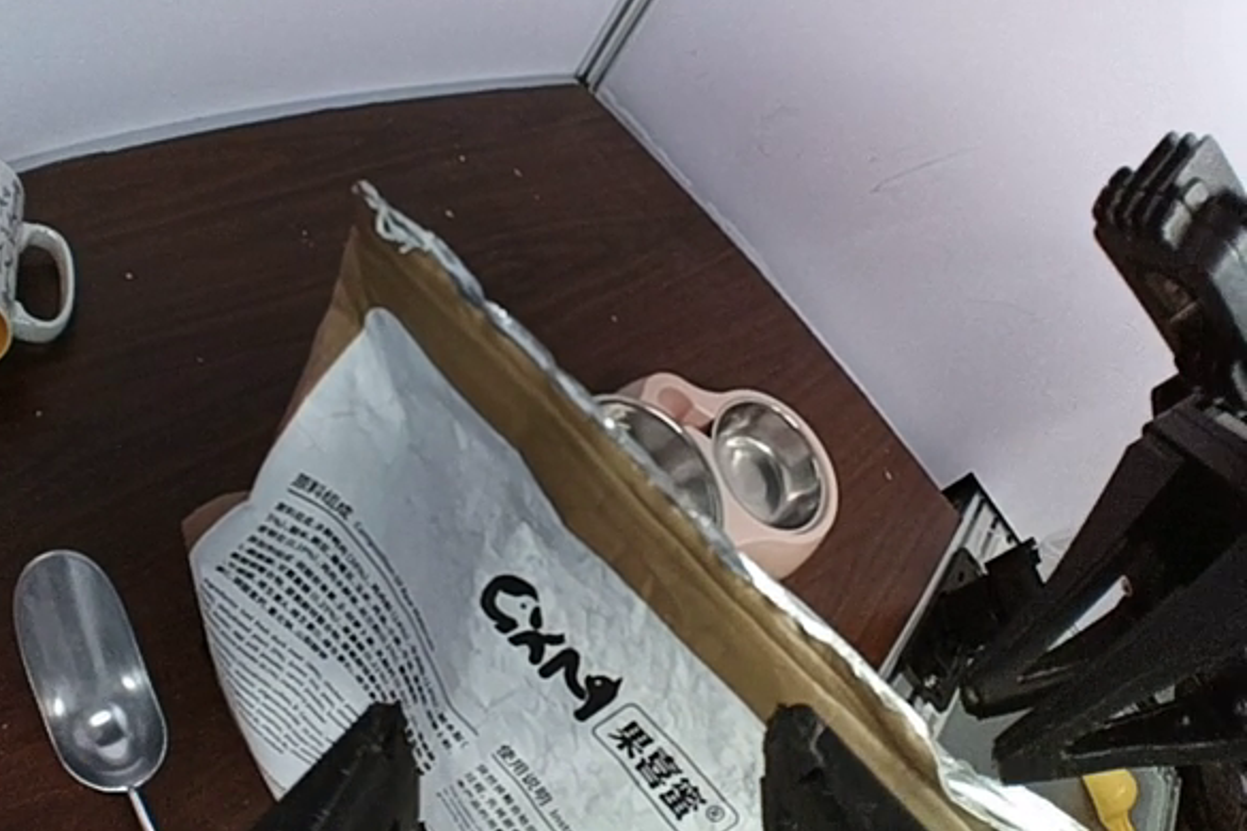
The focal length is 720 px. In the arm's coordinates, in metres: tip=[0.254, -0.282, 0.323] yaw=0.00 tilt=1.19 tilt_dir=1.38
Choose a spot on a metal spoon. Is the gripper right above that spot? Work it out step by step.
Metal spoon: at (79, 648)
Going straight down, the gripper lands at: (325, 826)
Offset right in the image ≈ -0.138 m
Offset up in the image ≈ 0.052 m
Image right, in the arm's axes = (cos(yaw), sin(yaw)) = (cos(0.00), sin(0.00)) = (1.000, 0.000)
Image up, in the arm's axes = (-sin(yaw), cos(yaw)) = (0.000, 1.000)
Move = offset right × image right + offset up × image up = -0.138 × (1.000, 0.000) + 0.052 × (0.000, 1.000) = (-0.138, 0.052) m
Goal = tip + move = (0.254, -0.282) + (-0.138, 0.052) = (0.116, -0.230) m
Distance to move = √((-0.138)² + 0.052²) = 0.147 m
Lined up (within 0.02 m)? 0.147 ≥ 0.02, so no
